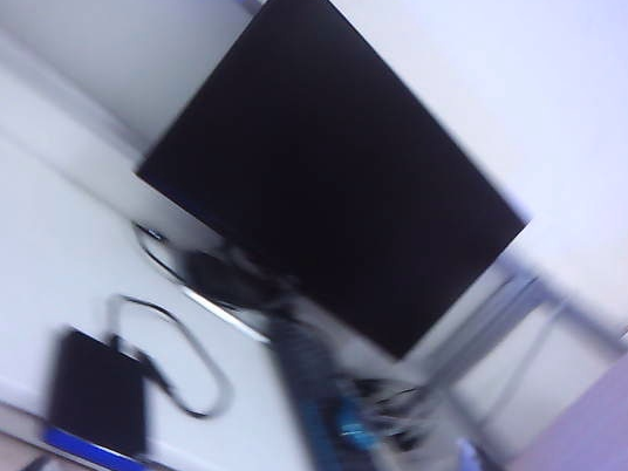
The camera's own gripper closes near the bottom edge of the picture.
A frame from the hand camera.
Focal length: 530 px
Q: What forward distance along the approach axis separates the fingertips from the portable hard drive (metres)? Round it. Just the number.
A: 0.21
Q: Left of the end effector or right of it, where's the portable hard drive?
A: left
